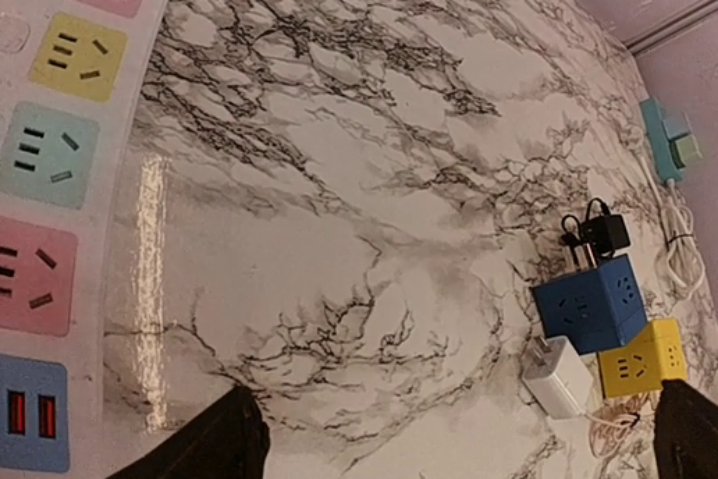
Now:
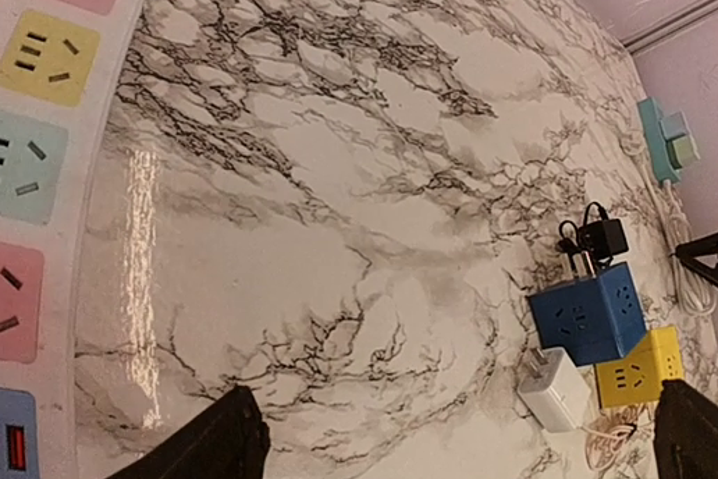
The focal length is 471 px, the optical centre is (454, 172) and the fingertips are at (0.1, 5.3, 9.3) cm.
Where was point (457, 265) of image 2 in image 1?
[462, 256]
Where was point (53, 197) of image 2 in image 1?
[85, 185]
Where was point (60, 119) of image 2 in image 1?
[91, 113]
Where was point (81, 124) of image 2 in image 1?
[111, 119]
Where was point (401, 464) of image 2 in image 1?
[409, 445]
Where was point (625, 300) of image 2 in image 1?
[626, 290]
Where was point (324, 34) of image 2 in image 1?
[334, 36]
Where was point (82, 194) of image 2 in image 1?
[113, 183]
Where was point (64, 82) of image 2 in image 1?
[94, 80]
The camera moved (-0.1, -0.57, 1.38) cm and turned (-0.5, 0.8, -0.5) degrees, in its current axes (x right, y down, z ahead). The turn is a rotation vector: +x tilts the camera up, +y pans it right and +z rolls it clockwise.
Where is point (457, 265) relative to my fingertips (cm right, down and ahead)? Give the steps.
Match in image 1: (462, 256)
Lens distortion: small
Corrected for the turn = (462, 256) rotated by (0.5, -0.8, 0.5) degrees = (455, 252)
Disparity in y = 252 − 265 = -13 px
Pixels from centre = 252 − 172 = 80 px
Depth = (focal length × move down − pixels from centre × move ahead) / disparity = (471 × (-0.57) − 80 × 1.38) / (-13) = (-268.47 − 110.4) / (-13) = -378.87 / (-13) = 29.1 cm
Right of the camera = (x − centre x) × depth / focal length = (457 − 454) × 29.1 / 471 = 0.2 cm
Down from the camera = (y − centre y) × depth / focal length = (265 − 172) × 29.1 / 471 = 5.7 cm
From the fingertips = (right, down, depth) − fingertips = (0.2, 5.7, 29.1) − (0.1, 5.3, 9.3) = (0.1, 0.4, 19.8) cm
Between the fingers? no
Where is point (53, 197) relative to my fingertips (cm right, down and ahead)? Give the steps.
Match in image 1: (85, 185)
Lens distortion: too large to triangulate
Depth by eye ≈ 10.9 cm
Right of the camera ≈ -12.4 cm
Down from the camera ≈ 0.8 cm
From the fingertips = (right, down, depth) − fingertips = (-12.4, 0.8, 10.9) − (0.1, 5.3, 9.3) = (-12.5, -4.5, 1.6) cm
Between the fingers? no
